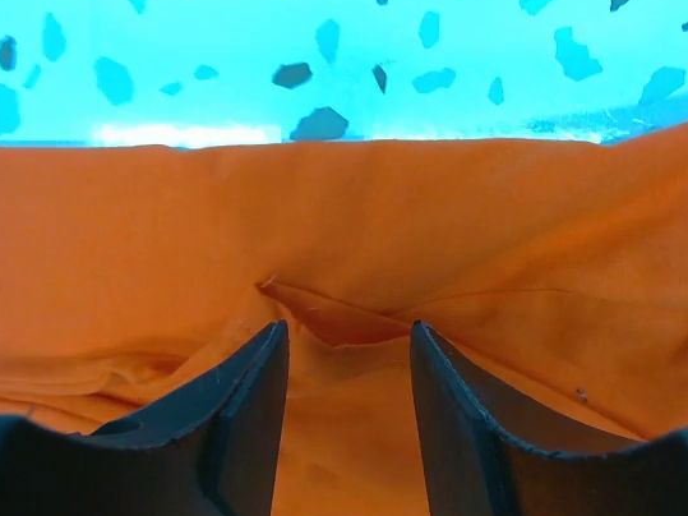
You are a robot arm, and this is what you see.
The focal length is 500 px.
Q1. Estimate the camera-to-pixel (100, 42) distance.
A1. About 19.1 centimetres from the camera.

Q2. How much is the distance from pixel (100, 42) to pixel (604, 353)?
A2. Looks like 21.3 centimetres.

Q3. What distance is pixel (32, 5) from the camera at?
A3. Its depth is about 19.3 centimetres.

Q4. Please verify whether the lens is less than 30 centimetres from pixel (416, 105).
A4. Yep.

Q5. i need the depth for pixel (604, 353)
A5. Looks like 16.4 centimetres.

